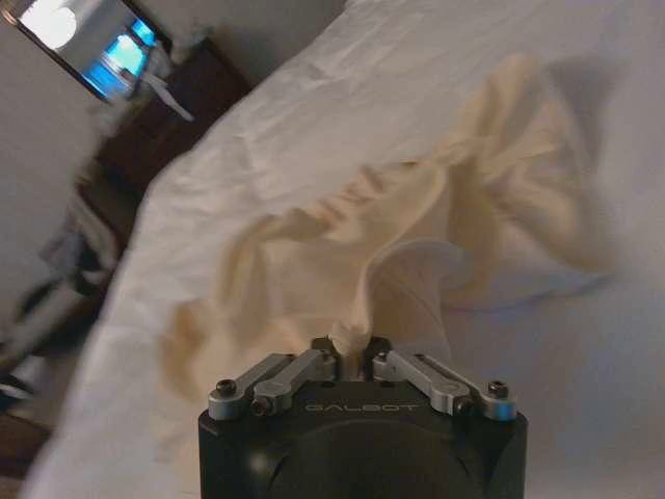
For my depth test, please say which of the spot at column 73, row 248 and the spot at column 256, row 335 is the farther object.
the spot at column 73, row 248
What depth would a depth sensor at the camera report for the spot at column 409, row 105?
~57.8 centimetres
Guess how far the spot at column 313, row 68 is from the lens.
~118.5 centimetres
Which is nearer to us in this shot, the spot at column 531, row 258 or the spot at column 156, row 27?
the spot at column 531, row 258
Estimate the distance that separates the spot at column 409, row 105 and the spot at column 256, row 335.
~40.4 centimetres
Is the camera more than 45 centimetres away from the spot at column 613, row 122? Yes or no?
no
Can you measure the spot at column 313, row 68 to the spot at column 531, row 258?
~107.2 centimetres
